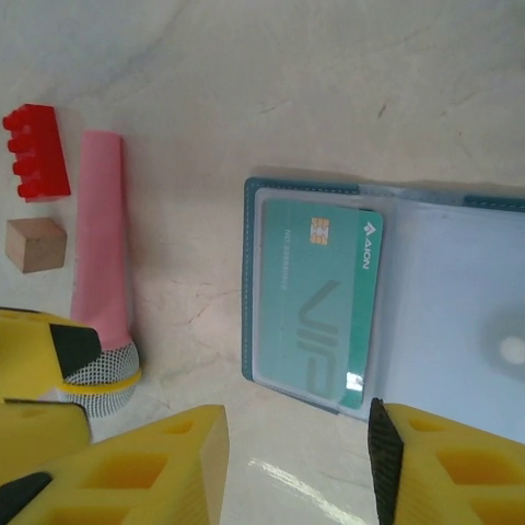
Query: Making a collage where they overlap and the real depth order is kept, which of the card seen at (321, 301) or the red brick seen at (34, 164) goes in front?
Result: the card
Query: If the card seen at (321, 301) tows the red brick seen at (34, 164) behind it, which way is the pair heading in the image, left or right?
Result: right
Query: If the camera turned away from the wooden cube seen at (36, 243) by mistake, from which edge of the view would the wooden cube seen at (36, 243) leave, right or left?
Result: left
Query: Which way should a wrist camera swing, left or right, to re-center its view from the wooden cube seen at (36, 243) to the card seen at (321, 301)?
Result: right
